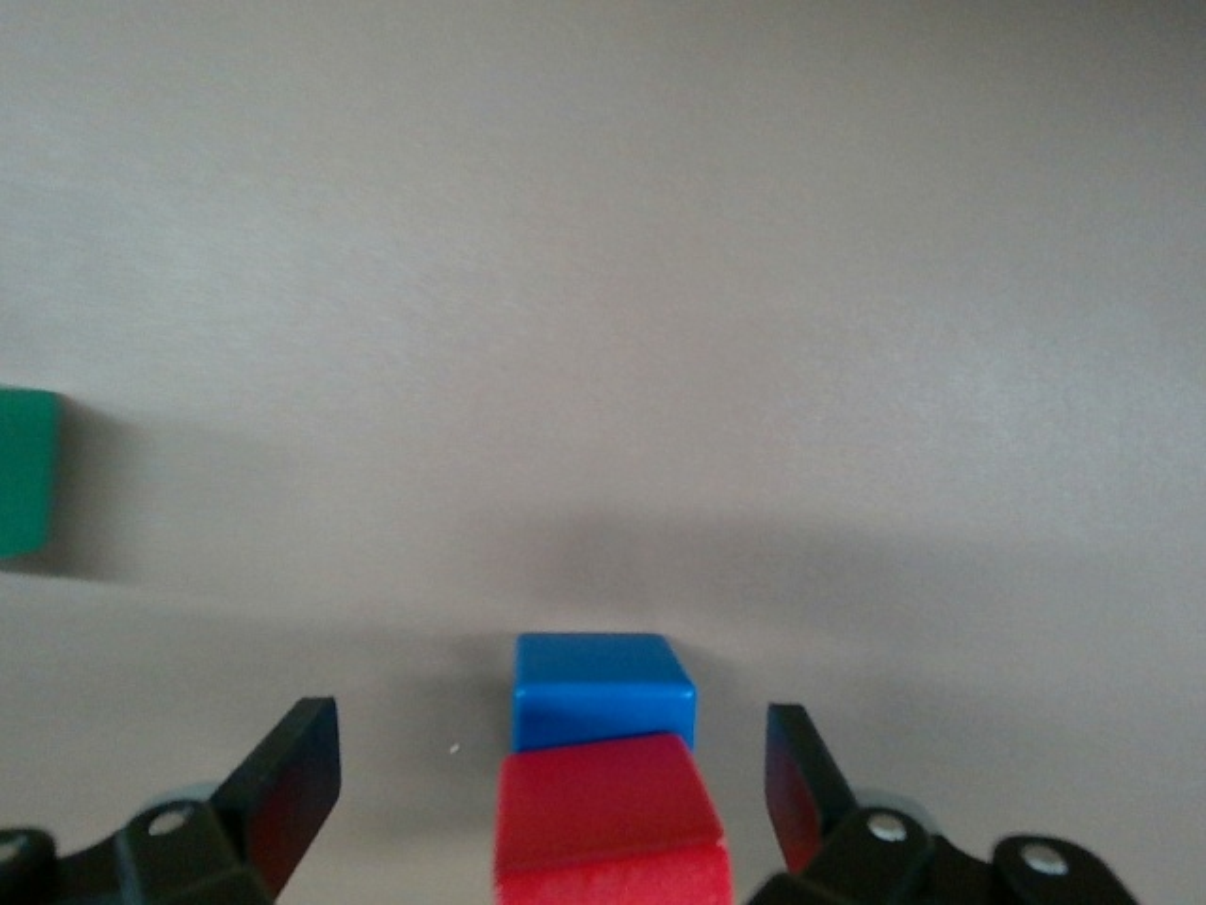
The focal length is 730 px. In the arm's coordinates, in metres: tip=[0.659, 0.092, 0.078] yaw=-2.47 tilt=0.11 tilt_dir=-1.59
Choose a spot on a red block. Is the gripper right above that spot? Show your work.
Red block: pixel (605, 817)
Going straight down, the gripper lands at: (557, 657)
Error right in the image ≈ 0.010 m
Error up in the image ≈ -0.022 m
Image right, in the arm's axes = (cos(yaw), sin(yaw)) = (cos(-2.47), sin(-2.47)) = (-0.783, -0.622)
Image up, in the arm's axes = (-sin(yaw), cos(yaw)) = (0.622, -0.783)
Move = error right × image right + error up × image up = 0.010 × (-0.783, -0.622) + (-0.022) × (0.622, -0.783) = (-0.022, 0.011) m
New position = tip + move = (0.659, 0.092) + (-0.022, 0.011) = (0.637, 0.103) m
Distance to move = √((-0.022)² + 0.011²) = 0.025 m
Lined up (within 0.02 m)? 0.025 ≥ 0.02, so no
